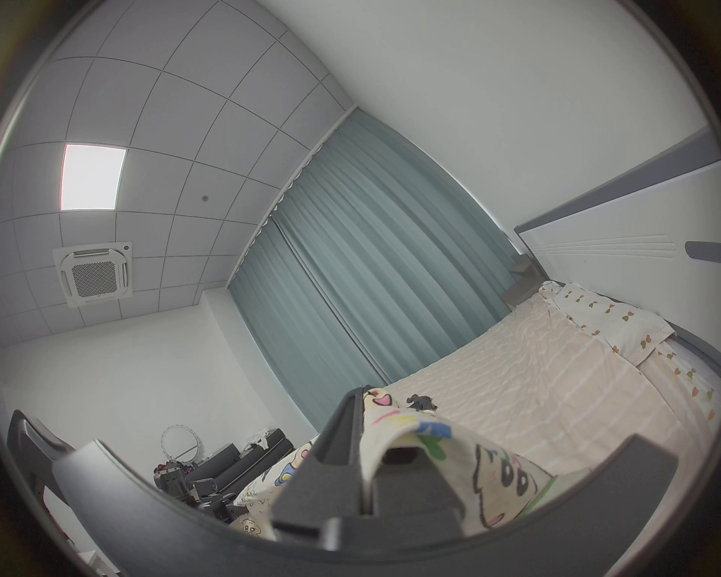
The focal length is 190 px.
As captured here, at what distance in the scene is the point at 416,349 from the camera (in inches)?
69.08

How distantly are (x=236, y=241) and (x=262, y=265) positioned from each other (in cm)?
50.6

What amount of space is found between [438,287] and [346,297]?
916 mm

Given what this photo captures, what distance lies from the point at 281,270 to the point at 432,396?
2150 millimetres

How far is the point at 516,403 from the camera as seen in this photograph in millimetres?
513

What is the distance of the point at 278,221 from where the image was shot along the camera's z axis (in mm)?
2334

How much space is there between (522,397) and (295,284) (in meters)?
2.282

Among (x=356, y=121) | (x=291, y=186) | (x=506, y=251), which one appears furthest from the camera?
(x=291, y=186)

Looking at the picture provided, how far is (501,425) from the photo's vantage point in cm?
48.4

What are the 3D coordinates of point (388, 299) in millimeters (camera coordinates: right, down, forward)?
(269, 98, 1824)

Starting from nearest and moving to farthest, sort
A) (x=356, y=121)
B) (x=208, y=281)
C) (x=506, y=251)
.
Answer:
(x=506, y=251), (x=356, y=121), (x=208, y=281)

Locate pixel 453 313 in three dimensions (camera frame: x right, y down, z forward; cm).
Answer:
(81.6, 21.7, 158.3)

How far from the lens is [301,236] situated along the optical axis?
2.186 m

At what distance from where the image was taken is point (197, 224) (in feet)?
5.622

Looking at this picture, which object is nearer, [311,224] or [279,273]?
[311,224]

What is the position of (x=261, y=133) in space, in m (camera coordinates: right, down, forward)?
(-0.932, -1.463, 1.406)

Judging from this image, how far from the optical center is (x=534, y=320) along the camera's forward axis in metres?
0.694

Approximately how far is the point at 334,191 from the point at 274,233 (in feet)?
3.301

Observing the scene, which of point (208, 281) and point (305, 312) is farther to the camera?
point (208, 281)

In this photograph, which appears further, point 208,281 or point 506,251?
point 208,281

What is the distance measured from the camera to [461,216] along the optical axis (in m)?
1.479

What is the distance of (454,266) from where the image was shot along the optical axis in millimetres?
1548

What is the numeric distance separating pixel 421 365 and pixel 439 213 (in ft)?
4.609
